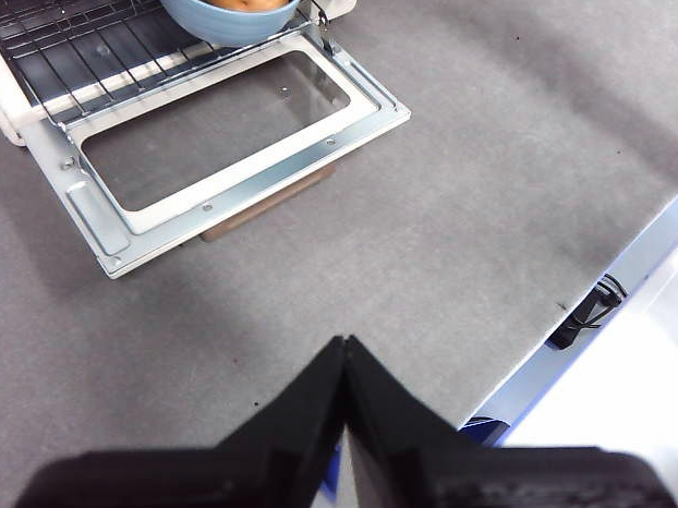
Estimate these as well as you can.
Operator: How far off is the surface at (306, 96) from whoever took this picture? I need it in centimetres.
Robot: 50.9
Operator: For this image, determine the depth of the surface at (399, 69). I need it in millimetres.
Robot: 543
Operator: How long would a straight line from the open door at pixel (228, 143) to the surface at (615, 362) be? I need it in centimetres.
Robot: 39.4
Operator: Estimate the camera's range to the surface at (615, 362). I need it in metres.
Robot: 0.416
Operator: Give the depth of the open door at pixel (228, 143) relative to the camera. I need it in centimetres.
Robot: 47.1
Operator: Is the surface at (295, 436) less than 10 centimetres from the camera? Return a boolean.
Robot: true
